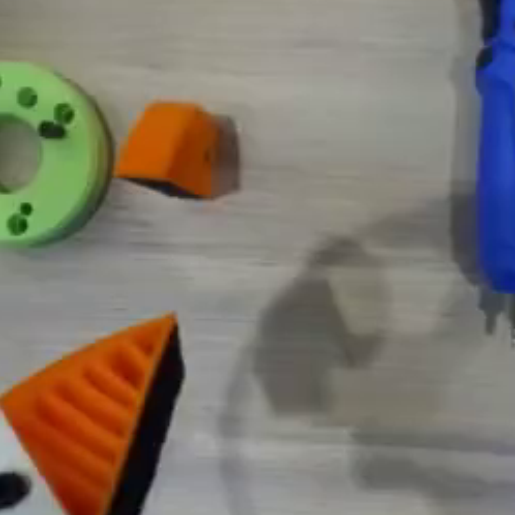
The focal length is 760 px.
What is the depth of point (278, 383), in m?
0.38
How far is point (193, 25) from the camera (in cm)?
37.3
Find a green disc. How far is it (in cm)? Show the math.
Position in the image: (3, 94)
Edges: (13, 63), (13, 245)
Apparent size = 245 − 63 = 182 px
Actual size ≈ 8.6 cm
Depth = focal length × actual size / apparent size = 760 × 8.6 / 182 = 35.9 cm
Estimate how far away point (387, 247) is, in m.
0.37
